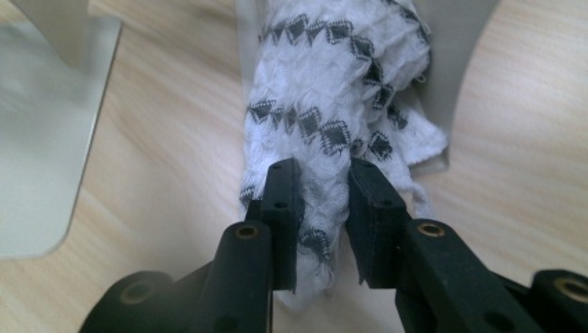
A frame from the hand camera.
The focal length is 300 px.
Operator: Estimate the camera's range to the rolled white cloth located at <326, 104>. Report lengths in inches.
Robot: 3.5 inches
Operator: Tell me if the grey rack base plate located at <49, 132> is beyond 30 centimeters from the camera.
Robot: no
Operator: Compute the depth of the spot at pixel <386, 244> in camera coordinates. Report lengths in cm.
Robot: 7.3 centimeters
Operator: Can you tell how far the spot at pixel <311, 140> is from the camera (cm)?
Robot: 9.0 centimeters
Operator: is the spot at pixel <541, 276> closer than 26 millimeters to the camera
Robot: no
